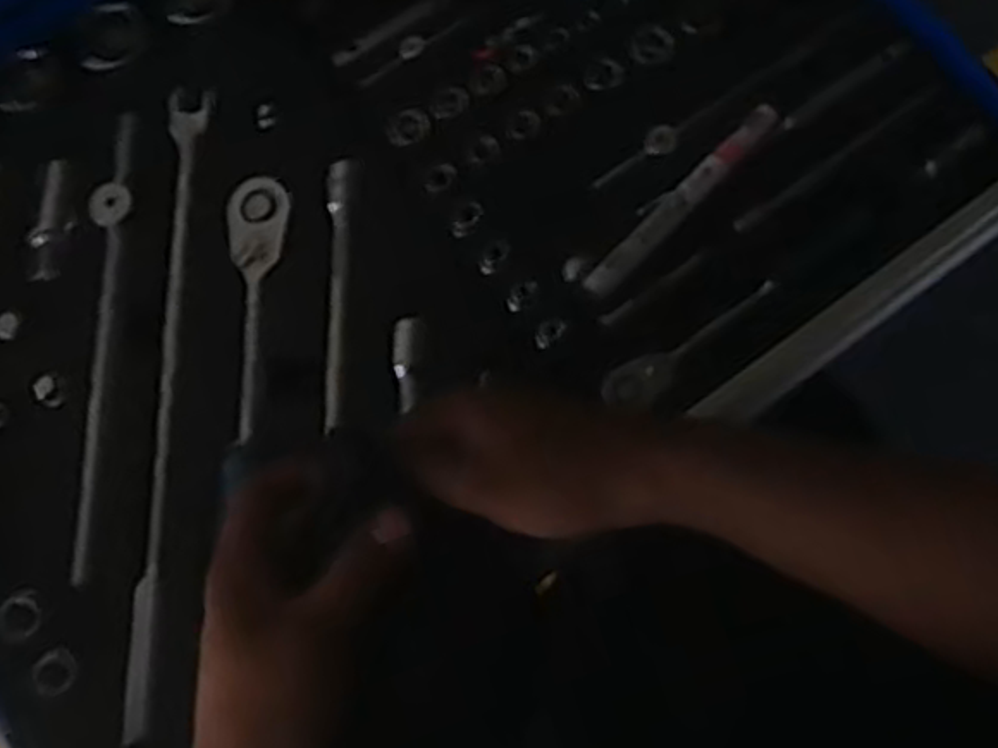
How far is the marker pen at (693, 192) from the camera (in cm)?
59.4
